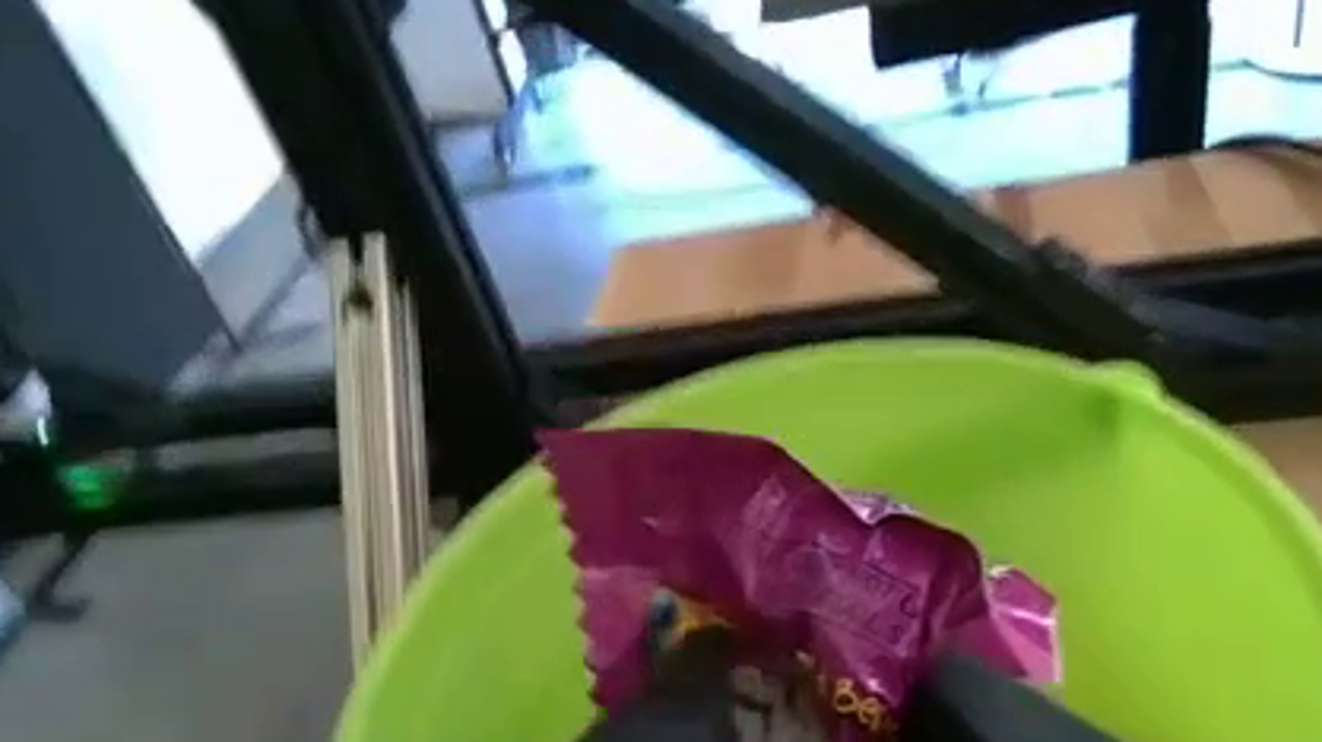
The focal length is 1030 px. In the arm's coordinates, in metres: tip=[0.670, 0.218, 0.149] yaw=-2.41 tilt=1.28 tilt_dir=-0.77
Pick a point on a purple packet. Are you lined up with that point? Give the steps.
Purple packet: at (787, 607)
Spot straight below the gripper: (829, 669)
Gap right in the picture ≈ -0.002 m
Gap up in the picture ≈ -0.006 m (measured in the arm's xy plane; from this camera angle, the point appears above the landing spot)
Picture right, in the arm's axes = (cos(yaw), sin(yaw)) = (cos(-2.41), sin(-2.41)) = (-0.744, -0.668)
Picture up, in the arm's axes = (-sin(yaw), cos(yaw)) = (0.668, -0.744)
Move = gap right × picture right + gap up × picture up = -0.002 × (-0.744, -0.668) + (-0.006) × (0.668, -0.744) = (-0.003, 0.006) m
New position = tip + move = (0.670, 0.218) + (-0.003, 0.006) = (0.667, 0.224) m
Distance to move = √((-0.003)² + 0.006²) = 0.007 m
Lined up (within 0.02 m)? 0.007 < 0.02, so yes
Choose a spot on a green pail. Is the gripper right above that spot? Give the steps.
Green pail: at (1218, 524)
Spot straight below the gripper: (829, 669)
Gap right in the picture ≈ 0.060 m
Gap up in the picture ≈ 0.051 m
Picture right, in the arm's axes = (cos(yaw), sin(yaw)) = (cos(-2.41), sin(-2.41)) = (-0.744, -0.668)
Picture up, in the arm's axes = (-sin(yaw), cos(yaw)) = (0.668, -0.744)
Move = gap right × picture right + gap up × picture up = 0.060 × (-0.744, -0.668) + 0.051 × (0.668, -0.744) = (-0.011, -0.078) m
New position = tip + move = (0.670, 0.218) + (-0.011, -0.078) = (0.659, 0.140) m
Distance to move = √((-0.011)² + (-0.078)²) = 0.079 m
Lined up (within 0.02 m)? 0.079 ≥ 0.02, so no
